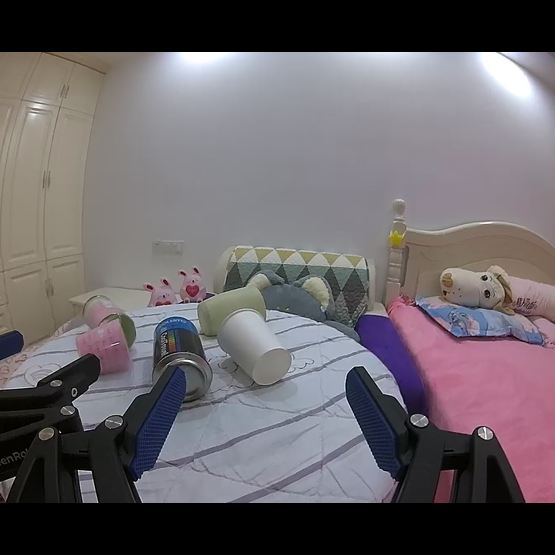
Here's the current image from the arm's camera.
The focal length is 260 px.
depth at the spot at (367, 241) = 1.22 m
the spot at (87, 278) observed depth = 1.72 m
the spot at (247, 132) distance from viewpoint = 1.26 m
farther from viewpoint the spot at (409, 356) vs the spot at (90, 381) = The spot at (409, 356)
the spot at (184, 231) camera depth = 1.44 m
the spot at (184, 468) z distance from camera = 0.15 m
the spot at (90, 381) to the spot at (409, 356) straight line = 0.78 m
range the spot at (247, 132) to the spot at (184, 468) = 1.47 m
